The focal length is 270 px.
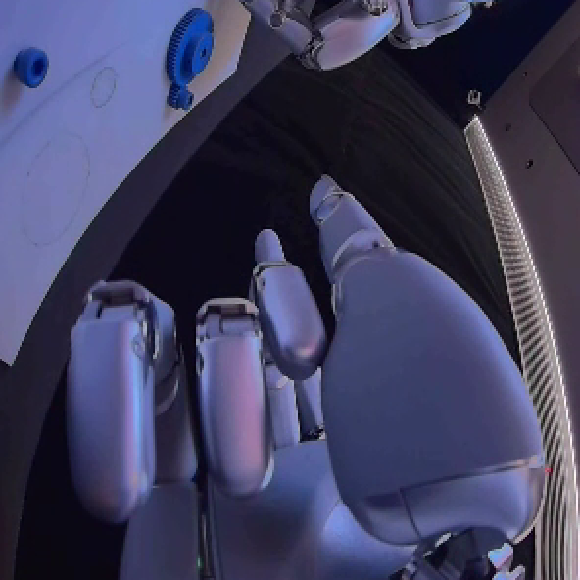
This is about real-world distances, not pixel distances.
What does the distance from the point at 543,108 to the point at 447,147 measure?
990mm

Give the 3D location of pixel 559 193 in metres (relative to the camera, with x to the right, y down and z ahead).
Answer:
(1.856, -0.558, 1.150)

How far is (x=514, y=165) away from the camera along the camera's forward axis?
5.401ft

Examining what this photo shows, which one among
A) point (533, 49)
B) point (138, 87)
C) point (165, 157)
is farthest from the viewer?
point (533, 49)

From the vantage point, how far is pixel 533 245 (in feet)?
4.322

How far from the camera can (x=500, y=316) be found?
131.0 cm

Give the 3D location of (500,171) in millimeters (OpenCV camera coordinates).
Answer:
(1904, -896, 1808)

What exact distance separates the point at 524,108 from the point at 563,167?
85.4 cm

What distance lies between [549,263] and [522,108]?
4.772ft

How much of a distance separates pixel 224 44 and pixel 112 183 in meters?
0.203

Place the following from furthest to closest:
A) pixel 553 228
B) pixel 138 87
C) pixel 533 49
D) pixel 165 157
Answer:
1. pixel 533 49
2. pixel 553 228
3. pixel 165 157
4. pixel 138 87

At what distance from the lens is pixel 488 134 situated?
206.7cm

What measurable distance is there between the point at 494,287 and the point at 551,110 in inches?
57.25

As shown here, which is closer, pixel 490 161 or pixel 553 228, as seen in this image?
pixel 553 228

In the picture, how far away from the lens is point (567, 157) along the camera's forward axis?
109.9cm

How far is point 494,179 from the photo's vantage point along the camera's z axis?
1870 millimetres

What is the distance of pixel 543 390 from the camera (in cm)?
100.0

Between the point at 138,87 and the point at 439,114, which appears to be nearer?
the point at 138,87

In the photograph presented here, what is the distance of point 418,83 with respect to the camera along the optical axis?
2353mm

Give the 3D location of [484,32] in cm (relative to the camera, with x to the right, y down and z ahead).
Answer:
(187.2, -215.7, 167.4)

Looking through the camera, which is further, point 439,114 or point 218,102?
point 439,114

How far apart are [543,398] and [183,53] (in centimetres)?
184.4

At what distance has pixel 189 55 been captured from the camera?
0.203 metres
